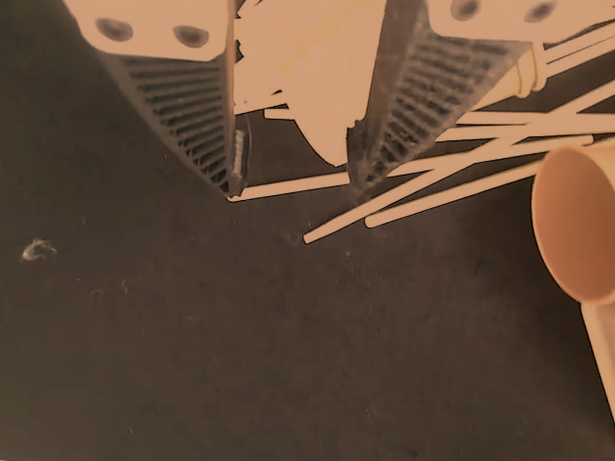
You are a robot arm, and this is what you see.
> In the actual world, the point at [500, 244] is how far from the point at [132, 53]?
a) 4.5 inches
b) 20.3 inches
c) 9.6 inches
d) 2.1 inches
c
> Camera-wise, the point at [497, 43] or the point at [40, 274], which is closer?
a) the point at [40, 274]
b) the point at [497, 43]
b
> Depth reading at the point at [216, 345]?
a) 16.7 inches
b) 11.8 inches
b
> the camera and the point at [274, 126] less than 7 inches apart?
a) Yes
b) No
b
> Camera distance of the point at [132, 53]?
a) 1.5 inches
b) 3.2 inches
b
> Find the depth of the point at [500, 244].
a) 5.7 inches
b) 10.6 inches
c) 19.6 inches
b
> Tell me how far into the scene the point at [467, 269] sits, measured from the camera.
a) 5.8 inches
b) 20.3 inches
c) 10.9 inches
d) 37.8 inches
c
